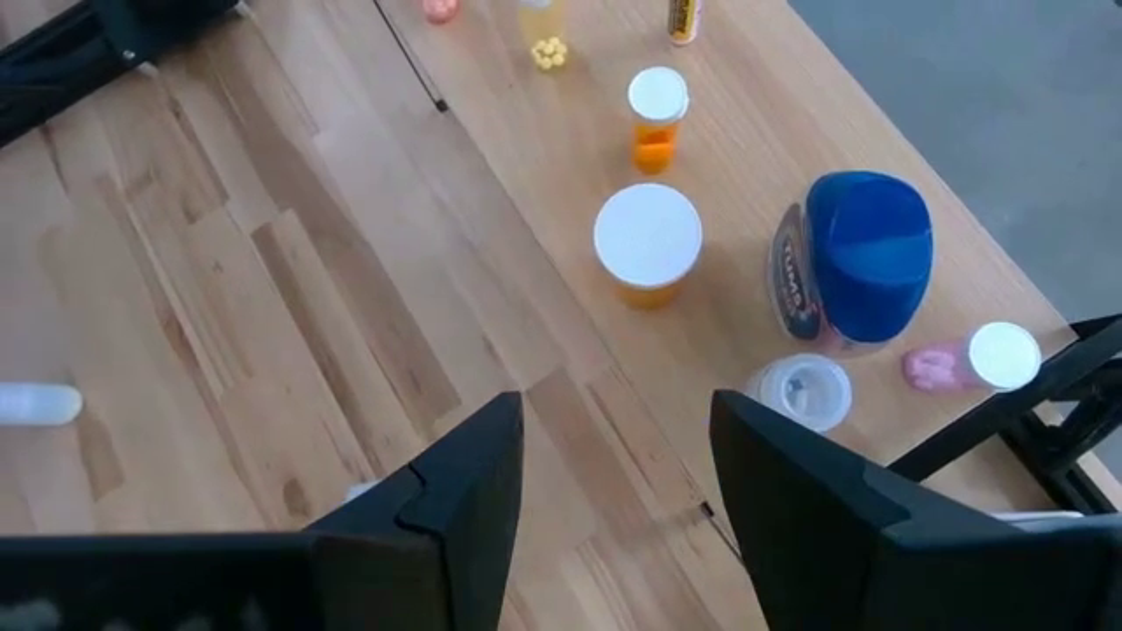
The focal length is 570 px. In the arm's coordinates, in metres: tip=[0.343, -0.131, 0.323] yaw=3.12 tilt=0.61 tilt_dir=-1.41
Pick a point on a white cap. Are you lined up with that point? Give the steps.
White cap: pixel (649, 237)
Where the gripper would land if lowered vertically: (641, 443)
Gap right in the picture: about 0.007 m
Gap up in the picture: about 0.081 m
Picture right, in the arm's axes = (cos(yaw), sin(yaw)) = (cos(3.12), sin(3.12)) = (-1.000, 0.022)
Picture up, in the arm's axes = (-sin(yaw), cos(yaw)) = (-0.022, -1.000)
Move = gap right * picture right + gap up * picture up = 0.007 * (-1.000, 0.022) + 0.081 * (-0.022, -1.000) = (-0.009, -0.081) m
New position = tip + move = (0.343, -0.131) + (-0.009, -0.081) = (0.334, -0.212) m
Length of the move = sqrt((-0.009)^2 + (-0.081)^2) = 0.081 m
Lined up (within 0.02 m)? 0.081 >= 0.02, so no
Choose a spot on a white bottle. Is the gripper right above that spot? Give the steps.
White bottle: pixel (800, 384)
Where the gripper would land if lowered vertically: (641, 443)
Gap right in the picture: about 0.068 m
Gap up in the picture: about 0.020 m
Picture right, in the arm's axes = (cos(yaw), sin(yaw)) = (cos(3.12), sin(3.12)) = (-1.000, 0.022)
Picture up, in the arm's axes = (-sin(yaw), cos(yaw)) = (-0.022, -1.000)
Move = gap right * picture right + gap up * picture up = 0.068 * (-1.000, 0.022) + 0.020 * (-0.022, -1.000) = (-0.068, -0.019) m
New position = tip + move = (0.343, -0.131) + (-0.068, -0.019) = (0.275, -0.150) m
Length of the move = sqrt((-0.068)^2 + (-0.019)^2) = 0.071 m
Lined up (within 0.02 m)? 0.071 >= 0.02, so no
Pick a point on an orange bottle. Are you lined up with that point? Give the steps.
Orange bottle: pixel (656, 90)
Where the gripper would land if lowered vertically: (641, 443)
Gap right in the picture: about 0.013 m
Gap up in the picture: about 0.150 m
Picture right, in the arm's axes = (cos(yaw), sin(yaw)) = (cos(3.12), sin(3.12)) = (-1.000, 0.022)
Picture up, in the arm's axes = (-sin(yaw), cos(yaw)) = (-0.022, -1.000)
Move = gap right * picture right + gap up * picture up = 0.013 * (-1.000, 0.022) + 0.150 * (-0.022, -1.000) = (-0.016, -0.150) m
New position = tip + move = (0.343, -0.131) + (-0.016, -0.150) = (0.327, -0.281) m
Length of the move = sqrt((-0.016)^2 + (-0.150)^2) = 0.151 m
Lined up (within 0.02 m)? 0.151 >= 0.02, so no
